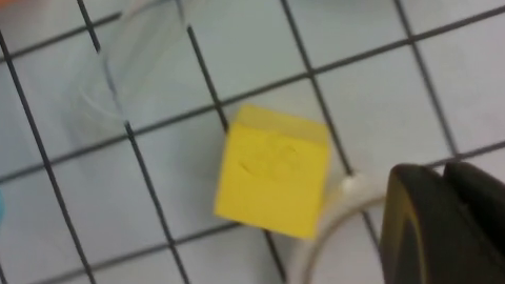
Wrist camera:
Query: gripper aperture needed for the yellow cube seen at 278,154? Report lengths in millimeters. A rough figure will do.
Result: From the image, the width of the yellow cube seen at 278,154 is estimated at 36 mm.
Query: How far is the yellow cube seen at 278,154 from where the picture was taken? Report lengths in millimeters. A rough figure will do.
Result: Looking through the camera, the yellow cube seen at 278,154 is about 225 mm away.
